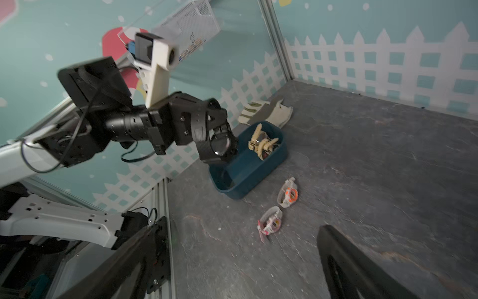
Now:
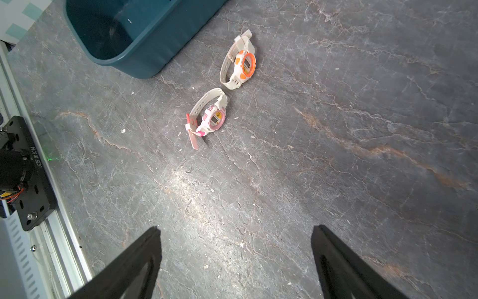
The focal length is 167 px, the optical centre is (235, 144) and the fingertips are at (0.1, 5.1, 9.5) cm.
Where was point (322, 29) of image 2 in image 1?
[334, 177]
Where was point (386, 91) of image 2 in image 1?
[382, 214]
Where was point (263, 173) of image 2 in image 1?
[307, 265]
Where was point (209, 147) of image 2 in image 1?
[270, 243]
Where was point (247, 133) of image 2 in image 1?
[295, 235]
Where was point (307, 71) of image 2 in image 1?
[329, 199]
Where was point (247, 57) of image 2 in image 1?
[292, 190]
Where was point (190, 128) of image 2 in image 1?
[260, 228]
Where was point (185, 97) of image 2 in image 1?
[257, 211]
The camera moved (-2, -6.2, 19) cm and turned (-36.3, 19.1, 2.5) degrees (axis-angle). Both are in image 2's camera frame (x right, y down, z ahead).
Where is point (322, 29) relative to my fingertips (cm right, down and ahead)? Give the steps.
Match in image 1: (334, 177)
Lens distortion: small
With the camera's turn undone = (334, 177) rotated by (36.3, -19.1, -2.5) degrees = (272, 64)
Parallax in x = 272 - 322 = -50 px
Pixels from centre = 272 - 235 = 37 px
Depth = (focal length * move right - pixels from centre * move ahead) / parallax = (167 * (-2) - 37 * 19) / (-50) = (-334 - 703) / (-50) = -1037 / (-50) = 20.7 cm
Right of the camera ~ 10.7 cm
Down from the camera ~ -13.2 cm
From the fingertips = (right, down, depth) - fingertips = (10.7, -13.2, 20.7) - (0.1, 5.1, 9.5) = (10.6, -18.3, 11.2) cm
Between the fingers? no
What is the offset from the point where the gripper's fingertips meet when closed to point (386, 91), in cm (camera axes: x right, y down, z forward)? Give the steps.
Match in image 1: (382, 214)
Lens distortion: small
With the camera's turn undone = (382, 214) rotated by (36.3, -19.1, -2.5) degrees = (300, 96)
Parallax in x = 300 - 386 = -86 px
Pixels from centre = 300 - 235 = 65 px
Depth = (focal length * move right - pixels from centre * move ahead) / parallax = (167 * (-2) - 65 * 19) / (-86) = (-334 - 1235) / (-86) = -1569 / (-86) = 18.2 cm
Right of the camera ~ 16.4 cm
Down from the camera ~ -5.4 cm
From the fingertips = (right, down, depth) - fingertips = (16.4, -5.4, 18.2) - (0.1, 5.1, 9.5) = (16.3, -10.5, 8.7) cm
Between the fingers? no
